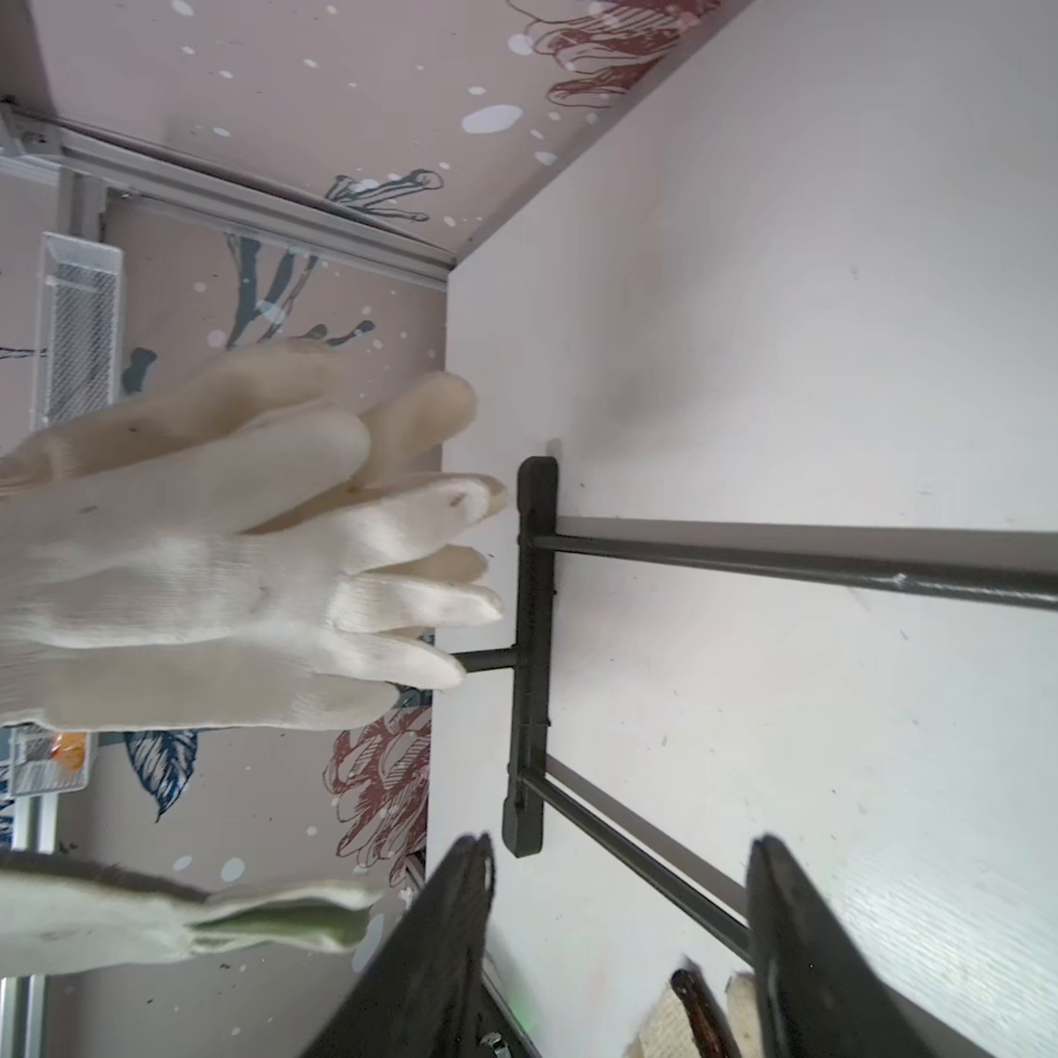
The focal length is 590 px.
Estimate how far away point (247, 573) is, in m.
0.19
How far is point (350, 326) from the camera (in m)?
0.74
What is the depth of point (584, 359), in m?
0.48
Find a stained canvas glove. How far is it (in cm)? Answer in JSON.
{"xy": [110, 607], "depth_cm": 18.1}
